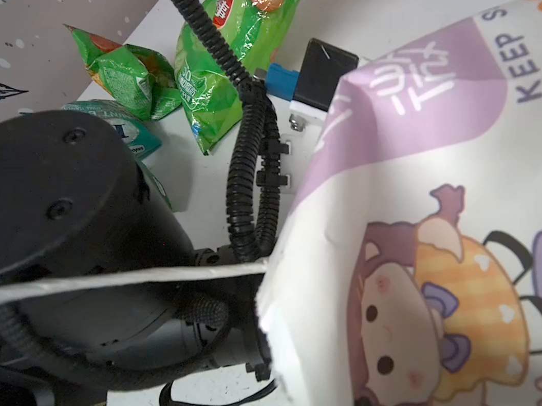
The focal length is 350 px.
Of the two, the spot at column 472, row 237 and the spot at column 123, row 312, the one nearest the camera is the spot at column 472, row 237.
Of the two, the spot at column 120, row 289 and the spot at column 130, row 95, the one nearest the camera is the spot at column 120, row 289.
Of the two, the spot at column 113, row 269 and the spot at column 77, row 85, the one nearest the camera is the spot at column 113, row 269.
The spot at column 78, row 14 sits 71.9 centimetres from the camera.
